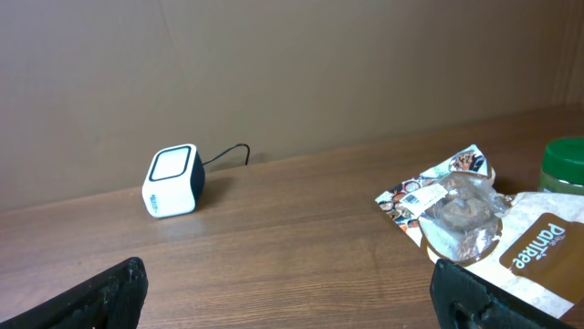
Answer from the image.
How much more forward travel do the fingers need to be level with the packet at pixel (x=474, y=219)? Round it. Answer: 19 cm
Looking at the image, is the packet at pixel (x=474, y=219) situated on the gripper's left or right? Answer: right
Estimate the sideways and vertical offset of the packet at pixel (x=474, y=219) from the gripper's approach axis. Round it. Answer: 20 cm to the right, then 12 cm down
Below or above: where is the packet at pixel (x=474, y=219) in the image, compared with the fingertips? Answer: above
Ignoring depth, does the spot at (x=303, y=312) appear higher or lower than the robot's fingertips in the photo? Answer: lower
